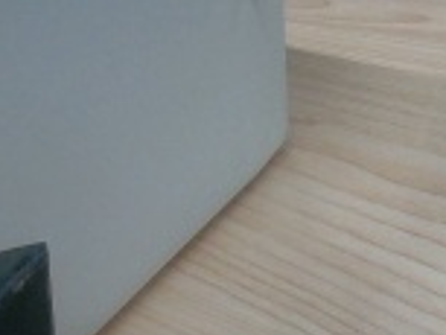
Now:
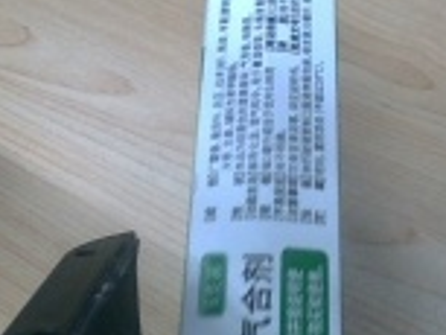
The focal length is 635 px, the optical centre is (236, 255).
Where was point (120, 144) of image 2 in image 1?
[432, 43]
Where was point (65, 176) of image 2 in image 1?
[389, 61]
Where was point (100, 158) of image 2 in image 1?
[417, 51]
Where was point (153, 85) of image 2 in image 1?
out of view
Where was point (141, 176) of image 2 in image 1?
out of view
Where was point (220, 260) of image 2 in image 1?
out of view
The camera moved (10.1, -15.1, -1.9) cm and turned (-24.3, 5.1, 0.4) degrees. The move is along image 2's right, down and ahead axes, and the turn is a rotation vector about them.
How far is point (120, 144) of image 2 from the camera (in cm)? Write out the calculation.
In image 1: (432, 43)
Lens distortion: small
Without the rotation = (432, 43) rotated by (24.3, -5.1, -0.4) degrees = (414, -321)
Shift in y = -321 − 144 = -465 px
Pixels from centre = -321 − 255 = -576 px
Depth = (focal length × move down − pixels from centre × move ahead) / shift = (635 × (-15.1) − (-576) × (-1.9)) / (-465) = (-9588.5 − 1094.4) / (-465) = -10682.9 / (-465) = 23.0 cm
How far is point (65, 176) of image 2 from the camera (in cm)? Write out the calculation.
In image 1: (389, 61)
Lens distortion: small
Without the rotation = (389, 61) rotated by (24.3, -5.1, -0.4) degrees = (359, -295)
Shift in y = -295 − 176 = -471 px
Pixels from centre = -295 − 255 = -550 px
Depth = (focal length × move down − pixels from centre × move ahead) / shift = (635 × (-15.1) − (-550) × (-1.9)) / (-471) = (-9588.5 − 1045) / (-471) = -10633.5 / (-471) = 22.6 cm
